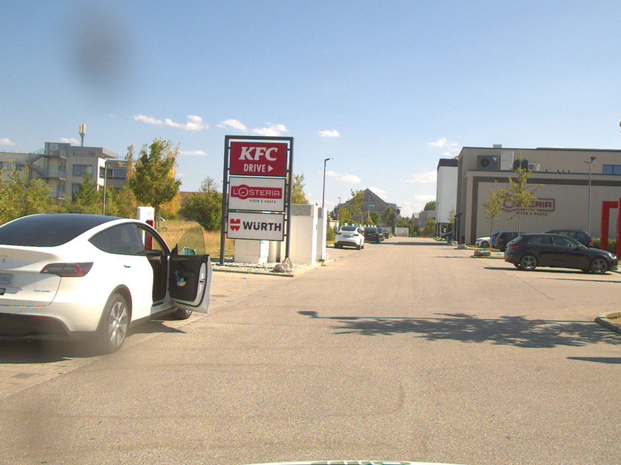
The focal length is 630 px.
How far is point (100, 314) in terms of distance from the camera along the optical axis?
729 centimetres

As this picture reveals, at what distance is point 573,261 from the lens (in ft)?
77.8

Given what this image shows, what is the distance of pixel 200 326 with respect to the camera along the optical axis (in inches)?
388

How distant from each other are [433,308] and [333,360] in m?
5.31

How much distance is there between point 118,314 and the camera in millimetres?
7814

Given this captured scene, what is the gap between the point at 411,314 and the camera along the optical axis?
11269 mm

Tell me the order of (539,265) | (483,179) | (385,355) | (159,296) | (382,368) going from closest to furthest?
(382,368)
(385,355)
(159,296)
(539,265)
(483,179)

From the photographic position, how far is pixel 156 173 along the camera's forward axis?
37.1 m

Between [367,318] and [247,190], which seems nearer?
[367,318]

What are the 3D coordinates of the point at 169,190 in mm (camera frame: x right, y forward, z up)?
(-8392, 37430, 2367)

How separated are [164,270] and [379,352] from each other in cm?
386

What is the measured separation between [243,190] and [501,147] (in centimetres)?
4704

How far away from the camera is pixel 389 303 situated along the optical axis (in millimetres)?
12891

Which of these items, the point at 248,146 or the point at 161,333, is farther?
the point at 248,146

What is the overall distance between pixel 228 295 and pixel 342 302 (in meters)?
2.70

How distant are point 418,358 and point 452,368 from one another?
1.66ft

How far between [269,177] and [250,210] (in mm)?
1261

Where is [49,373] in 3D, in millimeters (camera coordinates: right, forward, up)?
(-2739, 6657, -1412)

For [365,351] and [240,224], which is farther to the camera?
[240,224]

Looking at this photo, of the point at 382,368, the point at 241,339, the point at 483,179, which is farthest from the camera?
the point at 483,179

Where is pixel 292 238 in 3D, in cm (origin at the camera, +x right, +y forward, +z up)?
(-69, 2453, -20)

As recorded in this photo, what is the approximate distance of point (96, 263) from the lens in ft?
24.2

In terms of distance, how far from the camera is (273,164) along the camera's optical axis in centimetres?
2151
